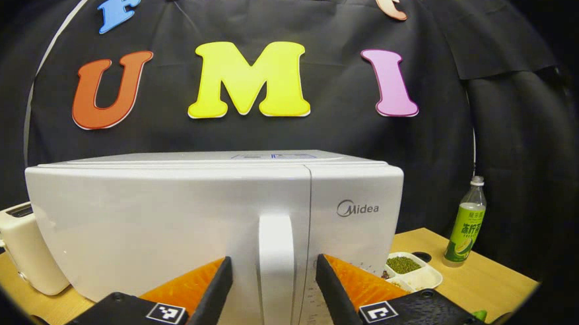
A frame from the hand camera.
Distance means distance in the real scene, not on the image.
point column 384, row 239 ↔ point column 191, row 235 distance ... 14.4 cm
farther from camera (point column 203, row 311 vs point column 384, row 239) ... point column 384, row 239
depth to point column 243, row 281 ... 13.5 cm
point column 191, row 235 distance from viewpoint ... 12.8 cm
